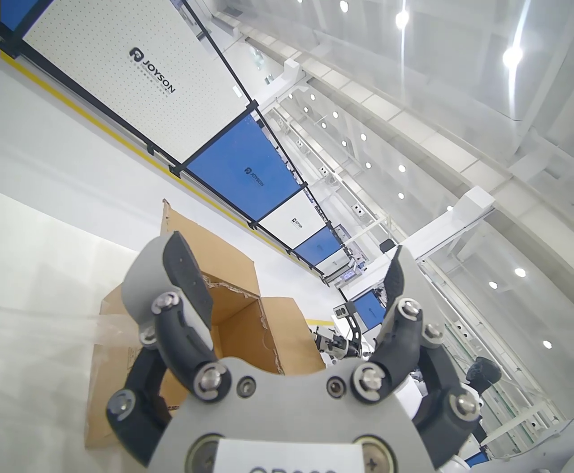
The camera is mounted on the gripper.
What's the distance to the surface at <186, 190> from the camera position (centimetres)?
242.4
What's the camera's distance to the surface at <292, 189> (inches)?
139.0
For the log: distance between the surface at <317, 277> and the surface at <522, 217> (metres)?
6.286
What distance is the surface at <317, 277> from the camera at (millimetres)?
6189
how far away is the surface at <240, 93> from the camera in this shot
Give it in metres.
2.351
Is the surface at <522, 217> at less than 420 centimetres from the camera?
Nope
